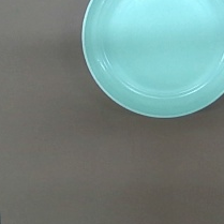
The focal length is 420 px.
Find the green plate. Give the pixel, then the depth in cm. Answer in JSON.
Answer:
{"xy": [165, 38], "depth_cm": 50.5}

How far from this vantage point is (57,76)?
0.544m

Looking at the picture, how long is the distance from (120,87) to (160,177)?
0.460ft

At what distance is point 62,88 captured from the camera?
0.548 meters

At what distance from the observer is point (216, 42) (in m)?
0.497

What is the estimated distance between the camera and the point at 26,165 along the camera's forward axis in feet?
1.939

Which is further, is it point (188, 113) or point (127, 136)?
point (127, 136)

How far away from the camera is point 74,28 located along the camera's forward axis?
20.48 inches

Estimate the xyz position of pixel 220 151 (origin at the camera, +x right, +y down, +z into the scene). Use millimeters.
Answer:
(144, 52, 550)

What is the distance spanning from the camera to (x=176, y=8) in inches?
19.32

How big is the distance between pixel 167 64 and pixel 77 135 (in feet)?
0.507

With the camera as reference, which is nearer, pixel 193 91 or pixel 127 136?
pixel 193 91

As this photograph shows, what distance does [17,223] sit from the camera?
2.043ft

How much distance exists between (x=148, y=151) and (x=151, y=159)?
0.038 ft

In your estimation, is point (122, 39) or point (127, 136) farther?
point (127, 136)

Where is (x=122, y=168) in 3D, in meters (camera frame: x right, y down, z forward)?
(0.016, 0.075, 0.575)

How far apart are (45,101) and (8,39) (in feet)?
0.304

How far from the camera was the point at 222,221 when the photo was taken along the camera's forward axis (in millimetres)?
583
